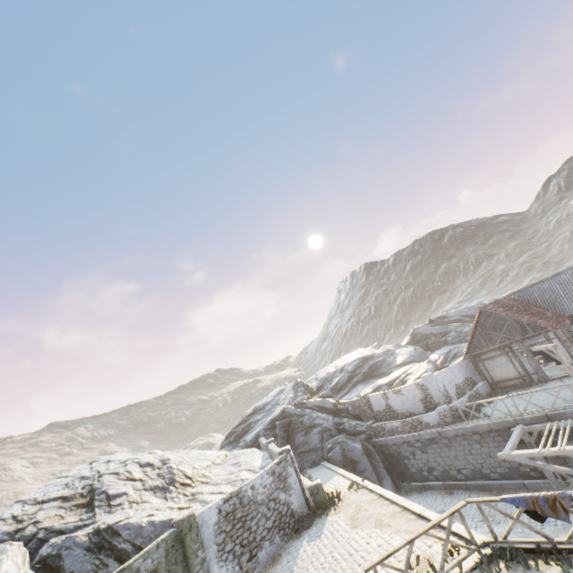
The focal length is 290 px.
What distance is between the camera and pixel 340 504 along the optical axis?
1412cm

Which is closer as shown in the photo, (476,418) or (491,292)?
(476,418)

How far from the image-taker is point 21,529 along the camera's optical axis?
1340cm

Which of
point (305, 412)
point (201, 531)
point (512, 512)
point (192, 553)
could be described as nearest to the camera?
point (192, 553)

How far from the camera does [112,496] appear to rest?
15586 millimetres

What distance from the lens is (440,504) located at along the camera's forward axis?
16812 mm

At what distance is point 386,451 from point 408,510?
1147 cm

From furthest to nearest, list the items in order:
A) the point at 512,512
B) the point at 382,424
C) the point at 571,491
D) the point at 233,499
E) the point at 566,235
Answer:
the point at 566,235 > the point at 382,424 > the point at 512,512 > the point at 233,499 > the point at 571,491

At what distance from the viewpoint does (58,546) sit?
11.2 m

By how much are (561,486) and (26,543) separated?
2487 centimetres

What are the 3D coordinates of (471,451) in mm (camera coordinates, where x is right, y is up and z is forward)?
(11101, -9919, 17203)

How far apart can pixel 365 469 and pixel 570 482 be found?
11222 millimetres

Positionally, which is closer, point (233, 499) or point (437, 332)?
point (233, 499)

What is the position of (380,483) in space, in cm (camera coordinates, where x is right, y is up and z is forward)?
(657, -1380, 2012)

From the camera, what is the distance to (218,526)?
36.9 feet

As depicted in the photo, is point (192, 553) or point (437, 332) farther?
point (437, 332)

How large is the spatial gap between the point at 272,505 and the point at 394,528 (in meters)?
5.43

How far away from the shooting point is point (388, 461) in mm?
21500

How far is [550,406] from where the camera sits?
49.4 ft

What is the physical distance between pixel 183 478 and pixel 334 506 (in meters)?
9.68

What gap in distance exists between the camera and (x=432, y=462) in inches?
745

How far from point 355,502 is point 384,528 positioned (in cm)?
318

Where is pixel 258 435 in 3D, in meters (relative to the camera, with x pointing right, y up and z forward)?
(-2.67, -14.12, 27.14)
